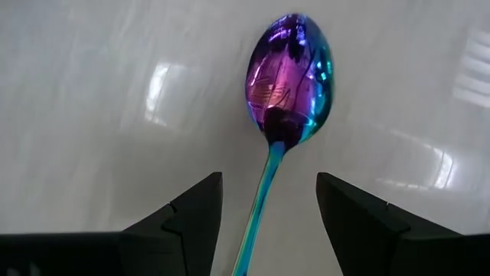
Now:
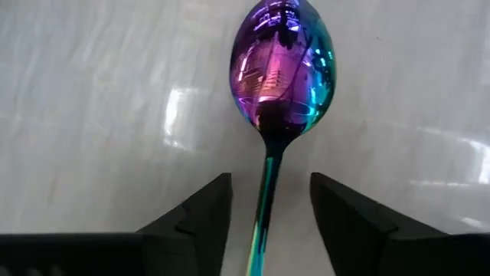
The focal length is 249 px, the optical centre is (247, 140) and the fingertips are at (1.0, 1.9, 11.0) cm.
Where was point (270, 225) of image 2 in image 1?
[262, 220]
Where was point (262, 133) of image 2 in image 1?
[267, 137]
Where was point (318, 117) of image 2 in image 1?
[315, 128]
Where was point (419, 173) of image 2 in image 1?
[389, 174]
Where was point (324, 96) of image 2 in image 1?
[322, 106]
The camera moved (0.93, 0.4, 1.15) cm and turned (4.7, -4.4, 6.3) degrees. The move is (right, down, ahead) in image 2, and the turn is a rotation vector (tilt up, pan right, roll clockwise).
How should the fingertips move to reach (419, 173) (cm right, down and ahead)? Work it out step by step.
Match in image 1: (389, 174)
Lens distortion: small
With the camera's turn undone = (389, 174) rotated by (-4.7, 4.4, -6.3) degrees = (422, 179)
Parallax in y = 179 − 173 = 6 px, too small to triangulate
Estimated depth ≈ 11.5 cm
Right of the camera = (x − centre x) × depth / focal length = (419 − 247) × 11.5 / 249 = 7.9 cm
Down from the camera = (y − centre y) × depth / focal length = (173 − 140) × 11.5 / 249 = 1.5 cm
From the fingertips = (right, down, depth) − fingertips = (7.9, 1.5, 11.5) − (1.0, 1.9, 11.0) = (6.9, -0.4, 0.5) cm
Would the fingertips close on that exact spot? no
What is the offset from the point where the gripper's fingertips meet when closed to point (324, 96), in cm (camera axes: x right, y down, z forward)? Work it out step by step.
Match in image 1: (322, 106)
Lens distortion: small, but the parallax is too slight for a reliable depth
Estimated depth ≈ 9.0 cm
Right of the camera = (x − centre x) × depth / focal length = (324 − 247) × 9.0 / 249 = 2.8 cm
Down from the camera = (y − centre y) × depth / focal length = (96 − 140) × 9.0 / 249 = -1.6 cm
From the fingertips = (right, down, depth) − fingertips = (2.8, -1.6, 9.0) − (1.0, 1.9, 11.0) = (1.8, -3.5, -2.0) cm
Would the fingertips close on that exact spot? no
